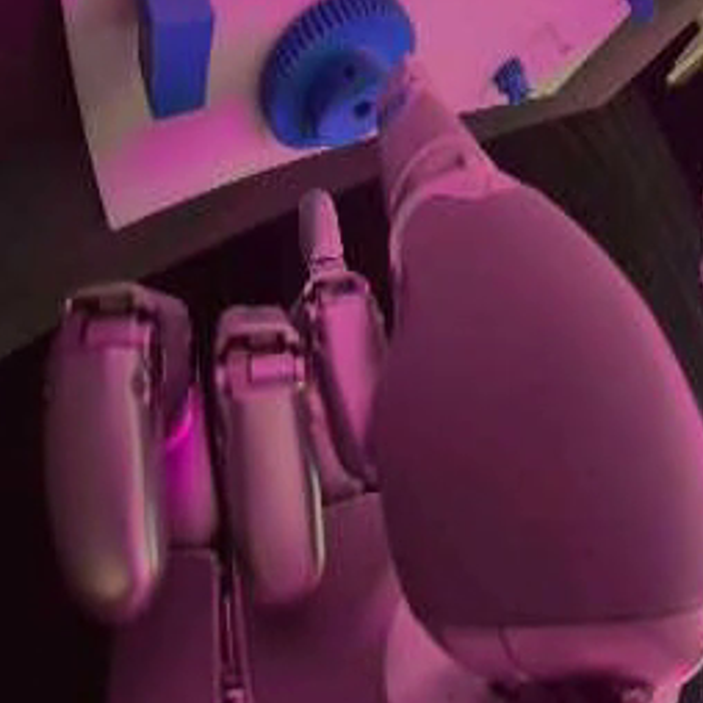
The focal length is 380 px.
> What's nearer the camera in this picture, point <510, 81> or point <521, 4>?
point <521, 4>
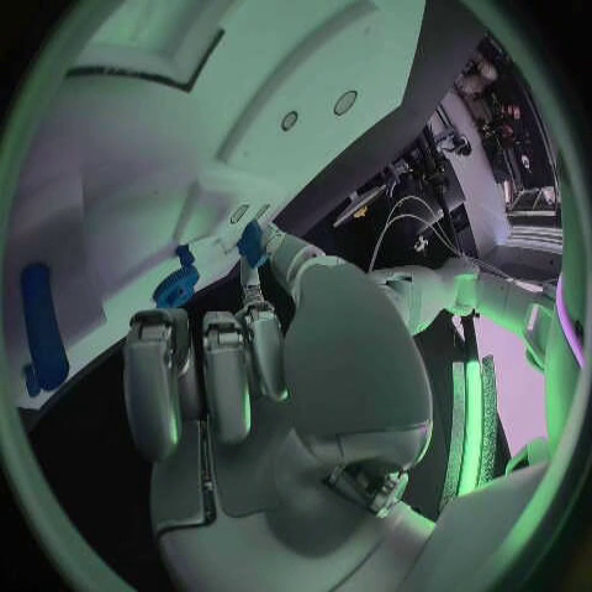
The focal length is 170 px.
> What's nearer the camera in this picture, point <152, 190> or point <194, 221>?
point <152, 190>
